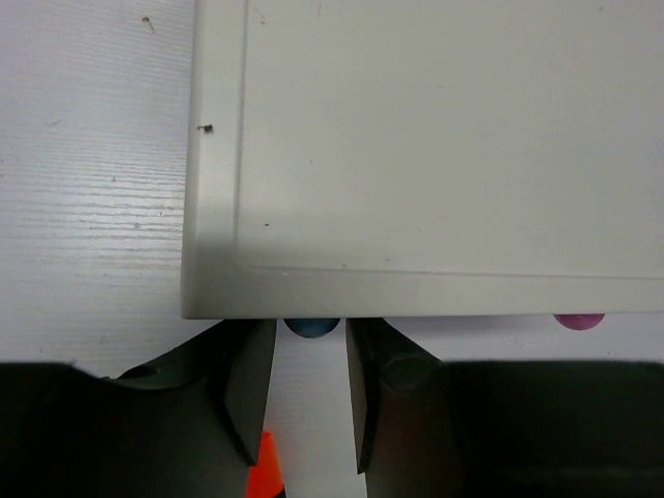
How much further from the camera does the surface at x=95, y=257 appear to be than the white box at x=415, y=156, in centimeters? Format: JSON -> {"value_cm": 12.2}
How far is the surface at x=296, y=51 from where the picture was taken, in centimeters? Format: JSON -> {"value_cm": 8.5}
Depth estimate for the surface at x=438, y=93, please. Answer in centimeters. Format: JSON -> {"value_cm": 9.6}
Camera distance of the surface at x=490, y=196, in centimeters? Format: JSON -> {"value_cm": 9.8}
